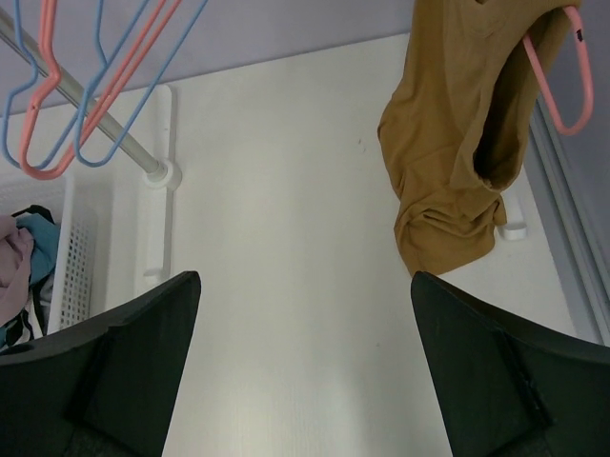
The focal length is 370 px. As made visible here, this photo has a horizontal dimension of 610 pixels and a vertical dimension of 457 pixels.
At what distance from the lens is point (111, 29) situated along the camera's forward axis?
1.956ft

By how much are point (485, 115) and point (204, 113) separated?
51.5cm

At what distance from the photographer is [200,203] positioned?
60.8 cm

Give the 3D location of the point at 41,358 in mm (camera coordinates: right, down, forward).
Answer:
(-48, 23, 66)

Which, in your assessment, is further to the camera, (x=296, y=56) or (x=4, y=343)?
(x=296, y=56)

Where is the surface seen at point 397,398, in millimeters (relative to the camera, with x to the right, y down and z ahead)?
(110, 206, 460)

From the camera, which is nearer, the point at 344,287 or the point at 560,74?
the point at 344,287

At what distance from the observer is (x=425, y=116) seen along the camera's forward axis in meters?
0.532

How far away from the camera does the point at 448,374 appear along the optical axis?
112mm

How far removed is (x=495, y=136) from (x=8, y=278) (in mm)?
586

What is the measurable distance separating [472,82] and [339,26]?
0.379 meters

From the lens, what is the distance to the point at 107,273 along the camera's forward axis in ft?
1.949

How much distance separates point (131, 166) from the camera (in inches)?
26.02

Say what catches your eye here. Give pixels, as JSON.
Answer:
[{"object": "hanger", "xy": [564, 81]}]

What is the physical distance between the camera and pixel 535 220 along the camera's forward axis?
19.85 inches

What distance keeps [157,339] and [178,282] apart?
2.6 centimetres

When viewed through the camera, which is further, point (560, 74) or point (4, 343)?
point (560, 74)

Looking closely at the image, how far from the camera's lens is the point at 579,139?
533mm
